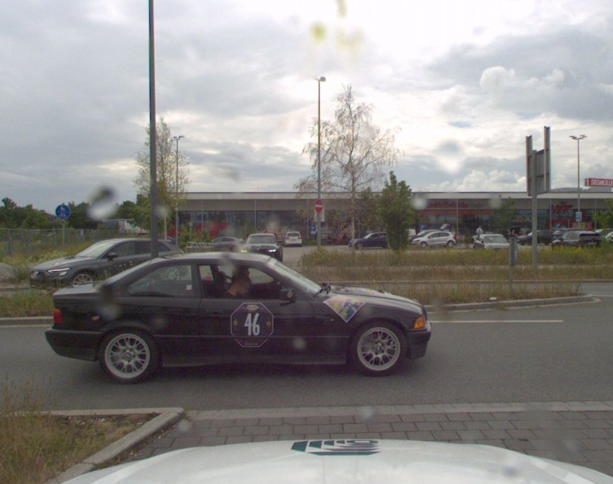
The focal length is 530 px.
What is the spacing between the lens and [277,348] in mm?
5800

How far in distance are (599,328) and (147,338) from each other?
6663 millimetres

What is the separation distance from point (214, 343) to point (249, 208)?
63861mm

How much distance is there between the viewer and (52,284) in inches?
438

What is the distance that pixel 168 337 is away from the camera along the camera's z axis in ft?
19.0

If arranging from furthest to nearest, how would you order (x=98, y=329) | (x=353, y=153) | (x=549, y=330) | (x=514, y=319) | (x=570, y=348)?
(x=353, y=153) → (x=514, y=319) → (x=549, y=330) → (x=570, y=348) → (x=98, y=329)

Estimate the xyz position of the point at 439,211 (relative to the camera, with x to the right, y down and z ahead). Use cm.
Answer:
(1811, -409, 7110)

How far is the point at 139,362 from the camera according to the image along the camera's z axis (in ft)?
18.9

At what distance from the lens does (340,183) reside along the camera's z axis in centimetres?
2573

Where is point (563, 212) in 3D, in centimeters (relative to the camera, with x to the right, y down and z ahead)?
(3576, -405, 7227)

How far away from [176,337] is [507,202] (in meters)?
65.6

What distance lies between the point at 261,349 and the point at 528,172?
593 inches

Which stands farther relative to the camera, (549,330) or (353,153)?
(353,153)

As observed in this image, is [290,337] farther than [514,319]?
No

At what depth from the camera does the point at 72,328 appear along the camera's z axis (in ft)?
19.4

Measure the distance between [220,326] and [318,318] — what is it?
105 centimetres

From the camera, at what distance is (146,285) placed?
23.3ft

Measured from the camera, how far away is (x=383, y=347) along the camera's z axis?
5782 mm

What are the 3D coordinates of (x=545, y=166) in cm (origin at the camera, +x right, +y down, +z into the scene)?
(754, -234, 1637)

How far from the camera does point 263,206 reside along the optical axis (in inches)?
2726

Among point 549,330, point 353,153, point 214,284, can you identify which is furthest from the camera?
point 353,153

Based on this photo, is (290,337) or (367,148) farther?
(367,148)

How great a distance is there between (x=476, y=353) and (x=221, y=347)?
126 inches
